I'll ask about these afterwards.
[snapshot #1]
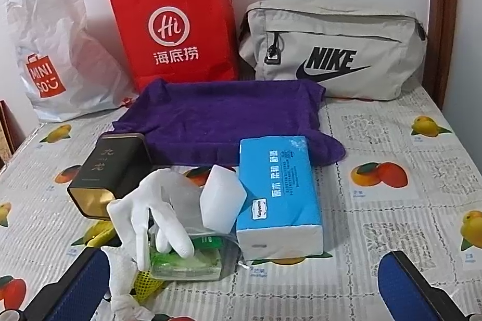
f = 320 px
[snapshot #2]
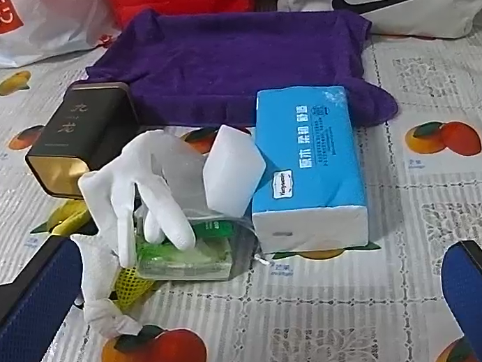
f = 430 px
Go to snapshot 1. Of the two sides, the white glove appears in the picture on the left.
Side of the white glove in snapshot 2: left.
